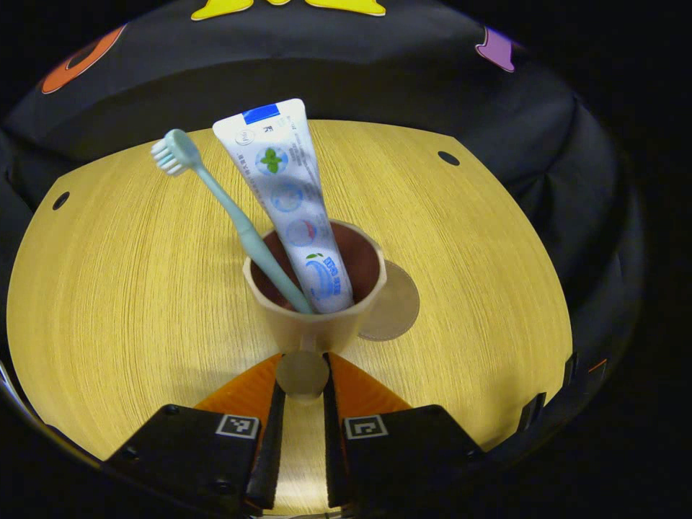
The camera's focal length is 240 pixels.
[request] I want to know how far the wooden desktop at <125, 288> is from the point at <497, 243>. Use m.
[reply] 0.587
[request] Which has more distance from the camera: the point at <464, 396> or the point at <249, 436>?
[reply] point at <464, 396>
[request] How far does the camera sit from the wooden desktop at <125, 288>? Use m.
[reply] 0.187
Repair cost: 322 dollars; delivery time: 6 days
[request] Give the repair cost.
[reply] 322 dollars
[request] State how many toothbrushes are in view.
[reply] There is one toothbrush.
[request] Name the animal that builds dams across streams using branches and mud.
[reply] The beaver builds dams across streams using branches and mud.
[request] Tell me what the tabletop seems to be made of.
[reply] It seems to be made of light wood or a wood-look laminate.
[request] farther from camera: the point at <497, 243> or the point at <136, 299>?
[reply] point at <497, 243>
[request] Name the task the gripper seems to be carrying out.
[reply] Gripping a cup of toiletries
